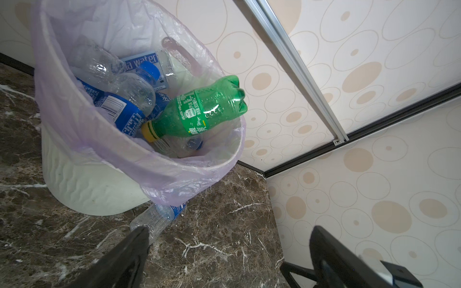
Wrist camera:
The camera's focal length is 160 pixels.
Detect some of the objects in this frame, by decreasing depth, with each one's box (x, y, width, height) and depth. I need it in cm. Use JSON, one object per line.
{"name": "clear plastic bottle", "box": [130, 203, 56, 42], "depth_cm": 34.9}
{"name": "clear plastic bottle", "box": [121, 48, 56, 44], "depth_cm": 31.0}
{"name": "clear plastic bottle", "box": [146, 92, 25, 28], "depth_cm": 30.9}
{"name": "green plastic bottle", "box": [141, 75, 107, 67], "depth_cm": 23.0}
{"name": "clear plastic bottle", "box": [107, 61, 53, 56], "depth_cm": 22.7}
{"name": "clear plastic bottle", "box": [67, 36, 59, 55], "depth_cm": 22.2}
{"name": "clear plastic bottle", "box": [70, 66, 39, 30], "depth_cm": 21.9}
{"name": "white trash can", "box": [31, 0, 214, 215], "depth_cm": 17.6}

